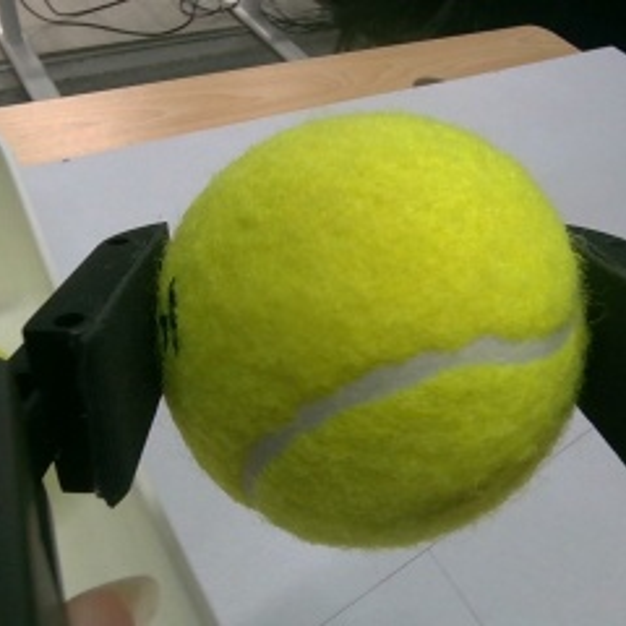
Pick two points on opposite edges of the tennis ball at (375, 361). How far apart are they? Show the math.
Physical size ≈ 5.3 cm
Edges: (357, 116), (389, 545)
Apparent size = √((389 − 357)² + (545 − 116)²) = 430 px
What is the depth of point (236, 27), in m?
1.991
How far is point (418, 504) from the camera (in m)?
0.065
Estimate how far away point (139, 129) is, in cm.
42.1
